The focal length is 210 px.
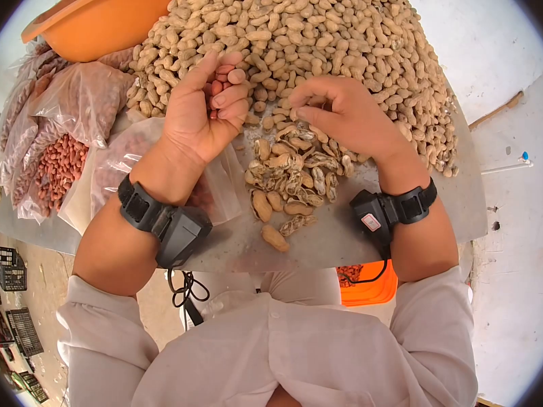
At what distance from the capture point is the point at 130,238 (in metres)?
0.164

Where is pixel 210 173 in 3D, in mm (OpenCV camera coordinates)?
(-68, -33, 224)

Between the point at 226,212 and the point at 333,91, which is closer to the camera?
the point at 333,91

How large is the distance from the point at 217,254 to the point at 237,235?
3.5cm

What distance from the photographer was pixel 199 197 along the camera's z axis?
0.239 meters

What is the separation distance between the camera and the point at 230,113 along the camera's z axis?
19.2 centimetres

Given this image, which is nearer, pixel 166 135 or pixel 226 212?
pixel 166 135

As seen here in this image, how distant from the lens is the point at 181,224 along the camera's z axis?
0.173 m

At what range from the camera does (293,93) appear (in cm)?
20.6

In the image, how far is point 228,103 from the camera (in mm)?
182

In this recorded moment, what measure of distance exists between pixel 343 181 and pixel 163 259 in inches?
9.48

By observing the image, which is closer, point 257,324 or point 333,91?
point 333,91

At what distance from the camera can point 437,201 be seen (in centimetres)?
18.0

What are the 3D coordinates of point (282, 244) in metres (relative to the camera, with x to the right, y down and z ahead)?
(0.013, 0.047, 0.236)

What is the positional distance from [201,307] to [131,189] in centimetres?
37.3

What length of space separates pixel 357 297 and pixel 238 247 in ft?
2.567

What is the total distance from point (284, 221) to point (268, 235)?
2.9 centimetres

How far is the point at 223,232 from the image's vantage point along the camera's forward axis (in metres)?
0.248

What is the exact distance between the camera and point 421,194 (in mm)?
177

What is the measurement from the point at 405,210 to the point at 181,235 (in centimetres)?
22.6

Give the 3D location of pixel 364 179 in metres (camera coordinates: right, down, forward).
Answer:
(0.131, -0.033, 0.269)
